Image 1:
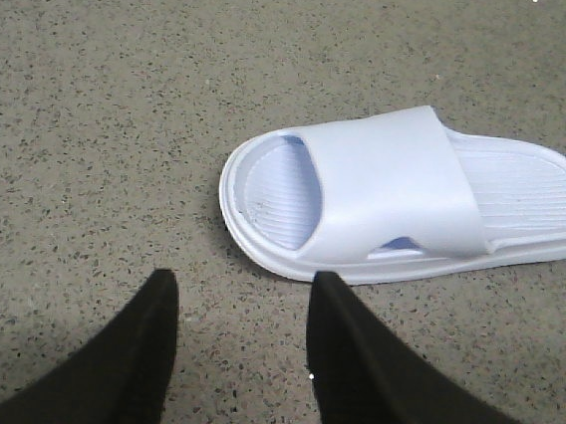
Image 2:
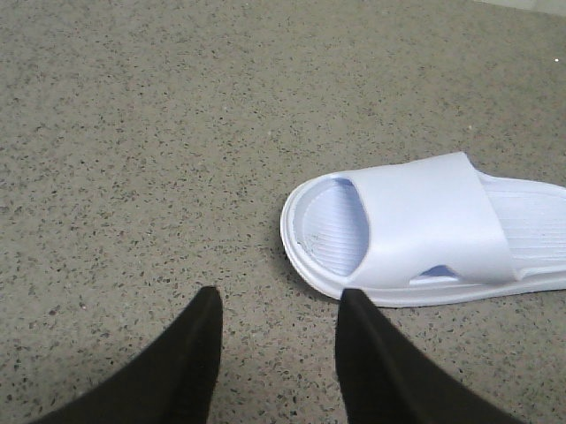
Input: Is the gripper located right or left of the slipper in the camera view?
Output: left
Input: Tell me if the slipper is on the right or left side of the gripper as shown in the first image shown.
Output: right
